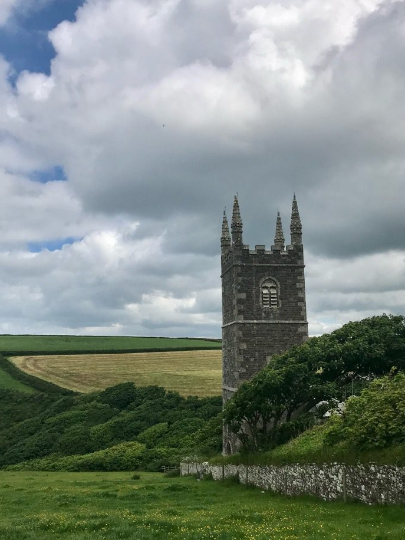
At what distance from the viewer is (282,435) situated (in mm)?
26143

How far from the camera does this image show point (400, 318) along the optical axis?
2870cm

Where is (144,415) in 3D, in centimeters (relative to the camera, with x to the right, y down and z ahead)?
(-734, 1849, 6094)

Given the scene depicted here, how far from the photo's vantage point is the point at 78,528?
13.4 m

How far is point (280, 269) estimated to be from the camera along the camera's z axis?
1409 inches

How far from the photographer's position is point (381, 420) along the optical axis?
1527 cm

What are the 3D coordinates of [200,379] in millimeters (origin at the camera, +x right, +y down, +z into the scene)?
(-378, 17314, 76047)

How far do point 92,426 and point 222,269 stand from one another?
101ft

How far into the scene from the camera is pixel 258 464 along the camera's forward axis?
23268 millimetres

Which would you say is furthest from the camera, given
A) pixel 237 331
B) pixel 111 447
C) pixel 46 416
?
pixel 46 416

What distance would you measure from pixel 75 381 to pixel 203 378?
21400 millimetres

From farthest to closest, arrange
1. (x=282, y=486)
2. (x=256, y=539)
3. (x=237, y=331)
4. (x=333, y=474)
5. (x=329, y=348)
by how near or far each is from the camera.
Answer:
(x=237, y=331), (x=329, y=348), (x=282, y=486), (x=333, y=474), (x=256, y=539)

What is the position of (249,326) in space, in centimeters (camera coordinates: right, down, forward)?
(331, 407, 3442)

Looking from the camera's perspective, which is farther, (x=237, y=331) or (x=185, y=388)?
(x=185, y=388)

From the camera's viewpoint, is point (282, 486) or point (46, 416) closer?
point (282, 486)

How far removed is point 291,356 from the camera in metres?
26.6

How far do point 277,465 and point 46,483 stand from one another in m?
17.2

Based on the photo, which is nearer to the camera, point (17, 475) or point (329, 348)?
point (329, 348)

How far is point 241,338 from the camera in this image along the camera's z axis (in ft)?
112

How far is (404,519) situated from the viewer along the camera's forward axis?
11572mm

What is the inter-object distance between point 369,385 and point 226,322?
1849 cm

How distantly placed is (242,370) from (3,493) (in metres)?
16.5

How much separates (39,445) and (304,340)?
34895 mm
